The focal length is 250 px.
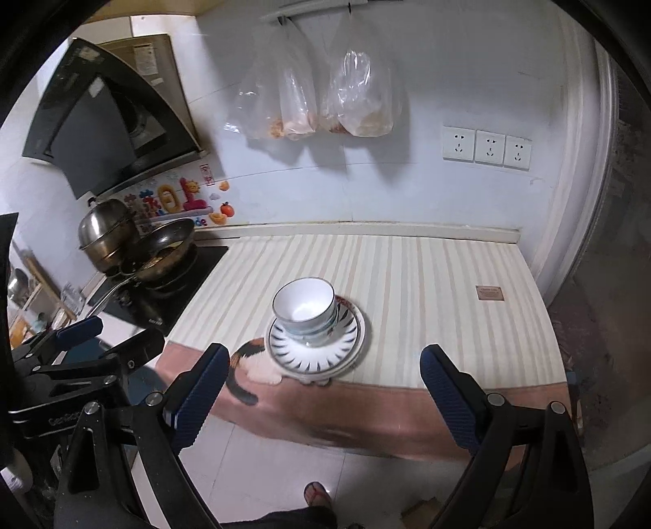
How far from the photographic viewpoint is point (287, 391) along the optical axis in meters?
0.464

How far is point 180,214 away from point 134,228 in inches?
9.34

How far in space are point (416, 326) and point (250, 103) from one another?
665 mm

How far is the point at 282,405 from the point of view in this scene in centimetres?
44.2

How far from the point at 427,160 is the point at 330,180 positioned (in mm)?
284

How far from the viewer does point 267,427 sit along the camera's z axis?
509mm

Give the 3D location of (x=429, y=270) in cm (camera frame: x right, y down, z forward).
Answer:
(27.6, -1.7, 64.4)

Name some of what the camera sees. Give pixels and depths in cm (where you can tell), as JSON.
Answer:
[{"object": "worktop", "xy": [427, 277], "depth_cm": 62.6}, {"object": "pan", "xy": [165, 250]}, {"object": "striped cloth", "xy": [407, 265], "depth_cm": 67.1}]

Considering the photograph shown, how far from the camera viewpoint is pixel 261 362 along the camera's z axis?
1.705 feet

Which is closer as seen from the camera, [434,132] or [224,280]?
[434,132]

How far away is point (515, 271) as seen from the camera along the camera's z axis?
58.5 centimetres

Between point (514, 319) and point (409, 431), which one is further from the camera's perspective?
point (514, 319)

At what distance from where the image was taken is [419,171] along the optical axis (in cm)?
61.9

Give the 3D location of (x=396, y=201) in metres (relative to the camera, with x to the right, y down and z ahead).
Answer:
(0.205, -0.222, 0.702)

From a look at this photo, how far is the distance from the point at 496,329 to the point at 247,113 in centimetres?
79.5

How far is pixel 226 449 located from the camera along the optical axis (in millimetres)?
1024

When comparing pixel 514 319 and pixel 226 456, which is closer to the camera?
pixel 514 319

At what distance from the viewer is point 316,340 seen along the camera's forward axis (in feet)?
1.543
